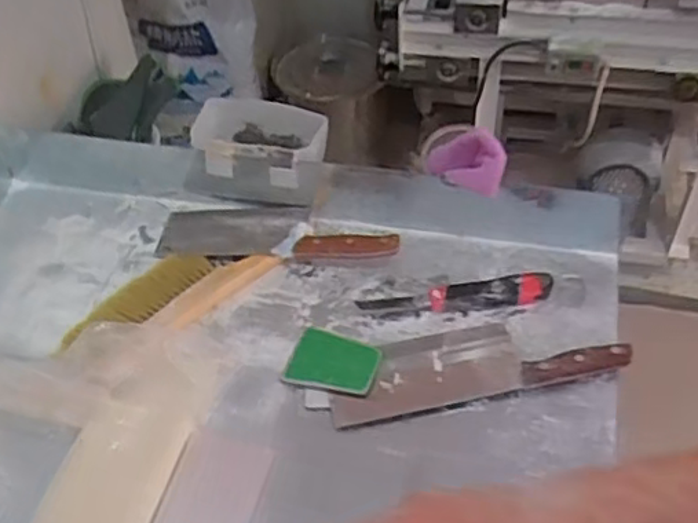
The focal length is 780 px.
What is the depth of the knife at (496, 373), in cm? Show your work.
Edges: (330, 407), (629, 345)
Actual span across the line of sight ≈ 32.6 cm
Span in pixels = √((629 - 330)² + (407 - 345)²) = 305 px
Distance = focal length · actual span / span in pixels = 780 · 32.6 / 305 = 83.4 cm
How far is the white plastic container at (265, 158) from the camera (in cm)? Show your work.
Edges: (190, 140), (327, 140)
Actual span across the line of sight ≈ 16.6 cm
Span in pixels = 327 - 190 = 137 px
Distance = focal length · actual span / span in pixels = 780 · 16.6 / 137 = 94.5 cm
